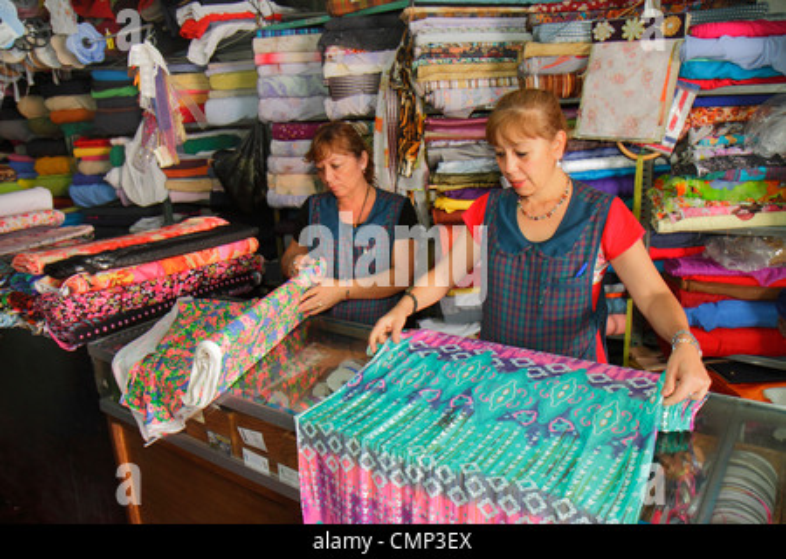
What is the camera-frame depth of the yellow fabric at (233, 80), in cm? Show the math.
Edges: (208, 82), (257, 78)
Physical size across the line of sight ≈ 31.2 cm
Apparent size = √((257 - 208)² + (82 - 78)²) = 49 px
Focal length ≈ 610 px
Distance = focal length × physical size / apparent size = 610 × 31.2 / 49 = 388.4 cm
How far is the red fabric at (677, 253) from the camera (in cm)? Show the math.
Edges: (649, 253), (702, 252)
Physical size across the line of sight ≈ 25.3 cm
Apparent size = √((702 - 649)² + (253 - 252)²) = 53 px
Distance = focal length × physical size / apparent size = 610 × 25.3 / 53 = 291.2 cm
